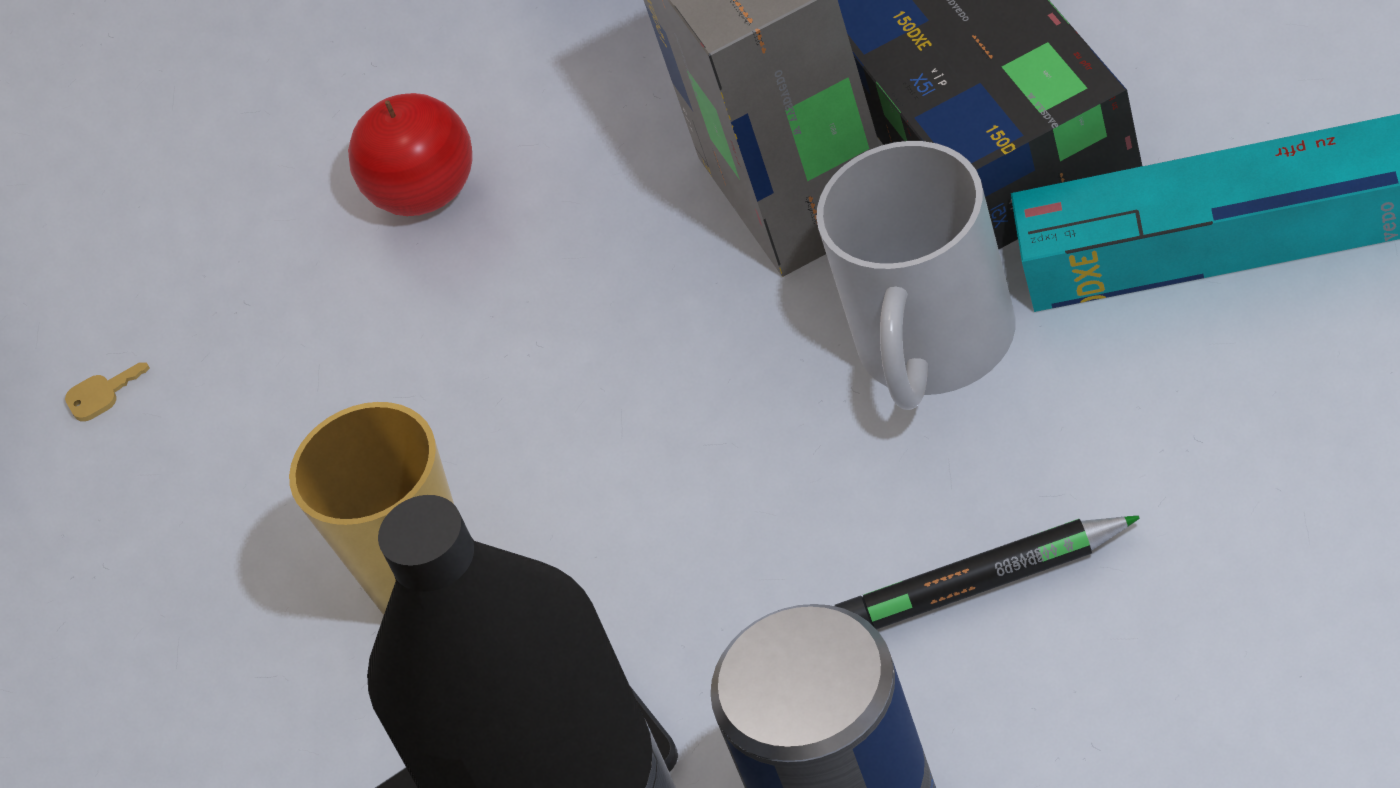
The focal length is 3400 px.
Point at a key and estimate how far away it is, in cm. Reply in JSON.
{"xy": [100, 392], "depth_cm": 168.2}
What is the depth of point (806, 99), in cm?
155.5
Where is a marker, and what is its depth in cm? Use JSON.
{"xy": [985, 570], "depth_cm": 147.5}
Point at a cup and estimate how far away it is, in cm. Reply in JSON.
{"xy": [365, 482], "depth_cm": 153.9}
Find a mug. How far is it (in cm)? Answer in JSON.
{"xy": [931, 297], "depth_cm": 151.0}
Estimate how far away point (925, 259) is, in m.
1.492
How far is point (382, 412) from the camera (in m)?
1.511
